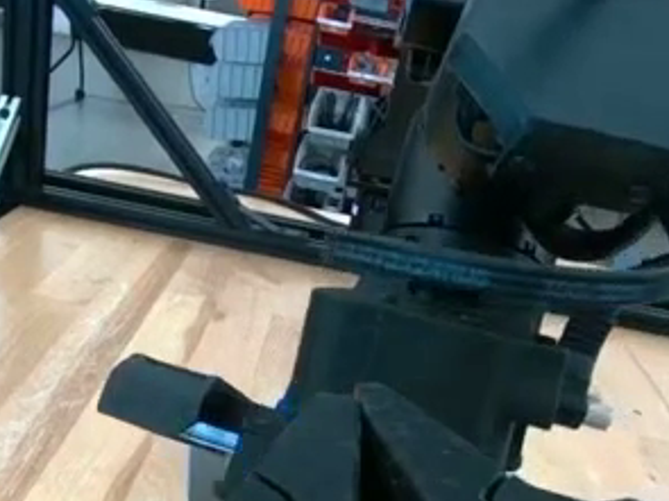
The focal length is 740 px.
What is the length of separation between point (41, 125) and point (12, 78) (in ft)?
0.167

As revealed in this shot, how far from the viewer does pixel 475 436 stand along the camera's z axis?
0.157 metres

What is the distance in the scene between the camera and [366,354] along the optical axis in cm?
16.4

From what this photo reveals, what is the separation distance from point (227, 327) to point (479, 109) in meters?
0.425

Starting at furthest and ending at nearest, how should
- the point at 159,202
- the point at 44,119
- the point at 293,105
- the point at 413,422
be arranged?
1. the point at 293,105
2. the point at 159,202
3. the point at 44,119
4. the point at 413,422

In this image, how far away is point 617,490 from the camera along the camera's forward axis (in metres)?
0.472

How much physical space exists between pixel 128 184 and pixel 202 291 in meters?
0.224

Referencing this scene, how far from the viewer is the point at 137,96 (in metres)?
0.683

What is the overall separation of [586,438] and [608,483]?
0.050 meters

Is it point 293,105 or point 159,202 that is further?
point 293,105

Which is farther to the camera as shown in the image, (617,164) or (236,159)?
(236,159)

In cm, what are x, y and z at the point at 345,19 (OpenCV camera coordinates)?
(3.1, -71.9, 233.9)

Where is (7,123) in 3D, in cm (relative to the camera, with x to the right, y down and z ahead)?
(-30.6, -11.9, 67.5)

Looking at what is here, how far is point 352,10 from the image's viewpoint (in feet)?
7.680

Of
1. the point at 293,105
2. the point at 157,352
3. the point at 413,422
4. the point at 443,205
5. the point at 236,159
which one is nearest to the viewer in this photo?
the point at 413,422

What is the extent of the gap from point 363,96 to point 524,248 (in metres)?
2.193

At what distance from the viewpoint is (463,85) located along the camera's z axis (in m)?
0.170

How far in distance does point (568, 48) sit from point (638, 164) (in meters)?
0.029

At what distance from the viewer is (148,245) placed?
0.692m

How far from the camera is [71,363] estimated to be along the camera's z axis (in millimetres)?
478

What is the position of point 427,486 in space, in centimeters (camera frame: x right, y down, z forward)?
(0.9, 2.3, 7.2)

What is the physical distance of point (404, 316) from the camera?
163mm

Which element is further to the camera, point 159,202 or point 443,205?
point 159,202
